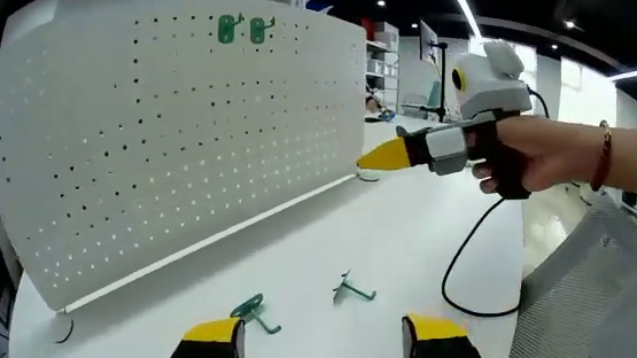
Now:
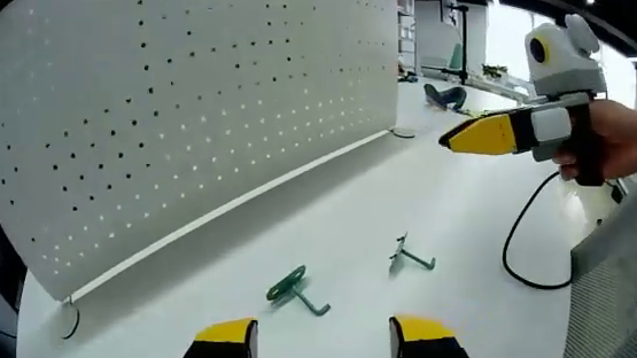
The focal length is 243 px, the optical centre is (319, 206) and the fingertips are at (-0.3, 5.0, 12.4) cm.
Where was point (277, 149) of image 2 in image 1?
[247, 194]
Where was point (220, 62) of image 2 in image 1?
[201, 120]
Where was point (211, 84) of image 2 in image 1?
[193, 138]
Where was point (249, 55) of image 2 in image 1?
[226, 111]
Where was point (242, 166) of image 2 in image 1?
[217, 209]
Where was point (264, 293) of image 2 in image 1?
[229, 313]
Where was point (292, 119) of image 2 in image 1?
[261, 167]
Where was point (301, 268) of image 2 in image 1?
[259, 296]
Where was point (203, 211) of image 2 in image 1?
[182, 246]
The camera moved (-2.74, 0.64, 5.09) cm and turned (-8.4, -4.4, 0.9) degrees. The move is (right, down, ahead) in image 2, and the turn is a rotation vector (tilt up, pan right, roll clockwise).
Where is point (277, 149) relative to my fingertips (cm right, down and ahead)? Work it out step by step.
Same point in image 1: (247, 194)
Lens distortion: too large to triangulate
Estimated depth ≈ 33.3 cm
Right of the camera ≈ -5.9 cm
Down from the camera ≈ -8.1 cm
Offset = (right, down, depth) - fingertips = (-5.9, -8.1, 33.3) - (-0.3, 5.0, 12.4) = (-5.6, -13.1, 20.9) cm
If I closed now, would that point be between the fingertips? no
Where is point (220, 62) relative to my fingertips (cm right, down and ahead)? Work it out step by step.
Same point in image 1: (201, 120)
Lens distortion: too large to triangulate
Estimated depth ≈ 22.0 cm
Right of the camera ≈ -11.0 cm
Down from the camera ≈ -16.1 cm
Offset = (right, down, depth) - fingertips = (-11.0, -16.1, 22.0) - (-0.3, 5.0, 12.4) = (-10.7, -21.1, 9.6) cm
If I closed now, would that point be between the fingertips? no
